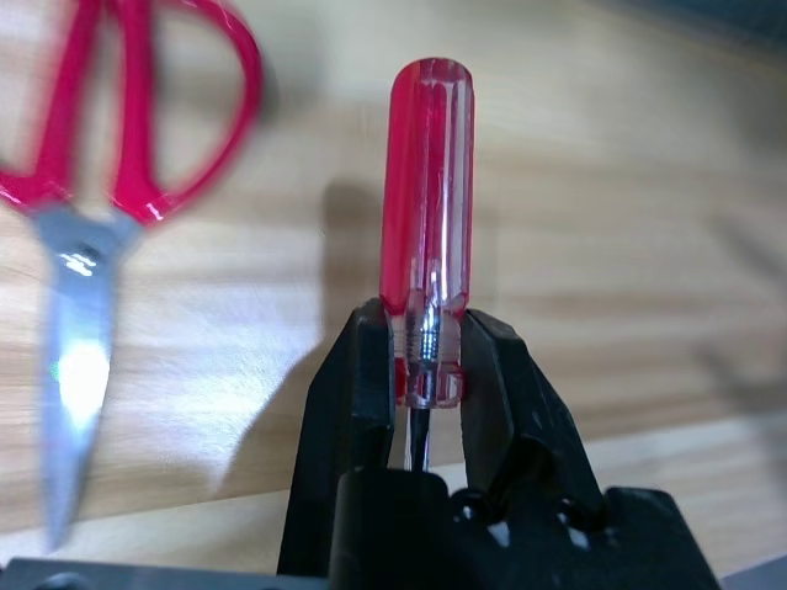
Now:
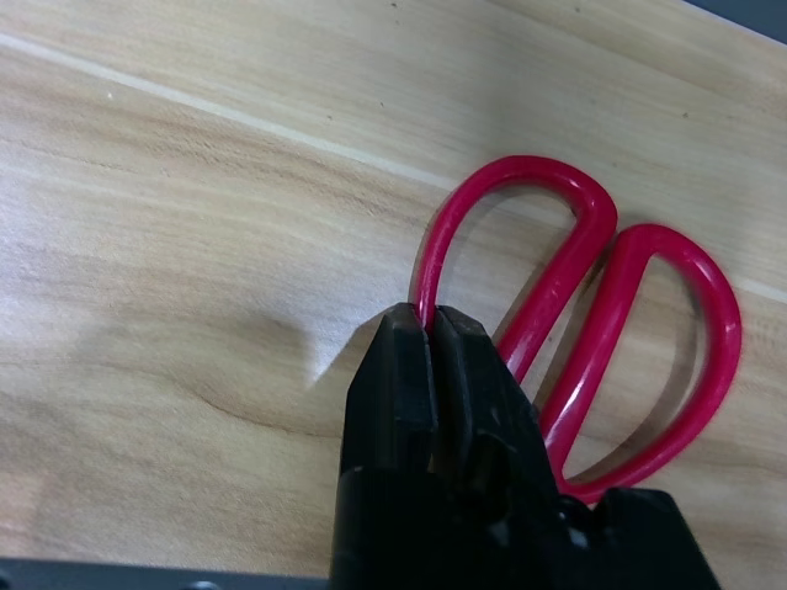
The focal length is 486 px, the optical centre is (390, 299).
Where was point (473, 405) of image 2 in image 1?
on the gripper
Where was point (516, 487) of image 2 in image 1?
on the gripper
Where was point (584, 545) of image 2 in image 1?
on the gripper
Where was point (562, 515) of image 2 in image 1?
on the gripper
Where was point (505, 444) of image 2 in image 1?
on the gripper
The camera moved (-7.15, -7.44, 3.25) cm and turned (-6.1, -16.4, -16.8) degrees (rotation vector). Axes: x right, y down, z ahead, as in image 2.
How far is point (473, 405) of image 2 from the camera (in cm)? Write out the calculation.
Match in image 1: it moves with the camera, so can't triangulate
Depth ≈ 8.1 cm
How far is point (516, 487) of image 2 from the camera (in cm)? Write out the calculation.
Match in image 1: it moves with the camera, so can't triangulate
Depth ≈ 6.4 cm
